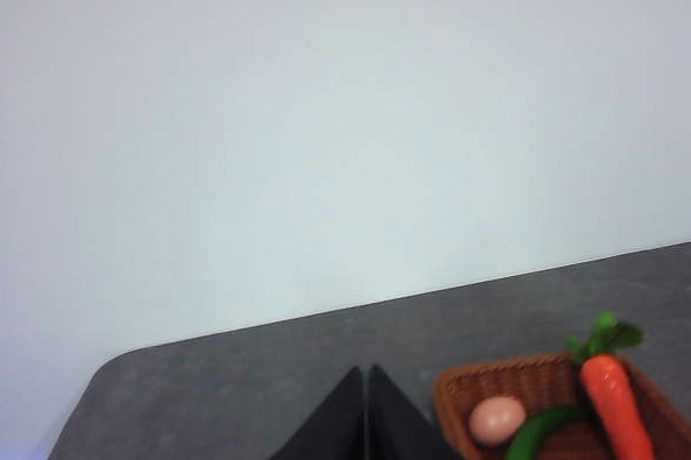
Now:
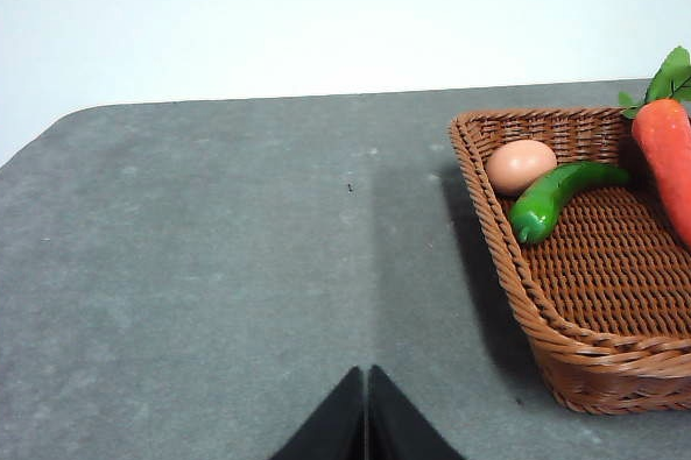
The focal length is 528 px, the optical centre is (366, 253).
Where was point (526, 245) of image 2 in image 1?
out of view
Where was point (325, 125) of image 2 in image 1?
[327, 355]
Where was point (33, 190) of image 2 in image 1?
out of view
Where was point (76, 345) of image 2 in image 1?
out of view
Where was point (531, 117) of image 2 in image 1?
[500, 370]
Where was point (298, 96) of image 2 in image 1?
[300, 317]
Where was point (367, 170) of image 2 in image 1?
hidden
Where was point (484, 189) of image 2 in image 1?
out of view
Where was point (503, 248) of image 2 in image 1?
out of view
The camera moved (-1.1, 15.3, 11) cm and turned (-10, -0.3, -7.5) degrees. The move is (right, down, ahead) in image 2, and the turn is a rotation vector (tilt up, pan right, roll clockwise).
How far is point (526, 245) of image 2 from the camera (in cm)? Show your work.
Match in image 1: out of view, so can't triangulate
Estimated depth ≈ 36.3 cm
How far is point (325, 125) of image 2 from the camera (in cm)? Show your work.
Match in image 1: (327, 355)
Lens distortion: small
With the camera's turn undone = (327, 355) rotated by (10, 0.3, 7.5) degrees = (324, 256)
Shift in y = 256 - 125 = 131 px
Pixels from centre = 256 - 253 = 3 px
Depth = (focal length · move down - pixels from centre · move ahead) / shift = (528 · 15.3 - 3 · 11) / 131 = (8078.4 - 33) / 131 = 8045.4 / 131 = 61.4 cm
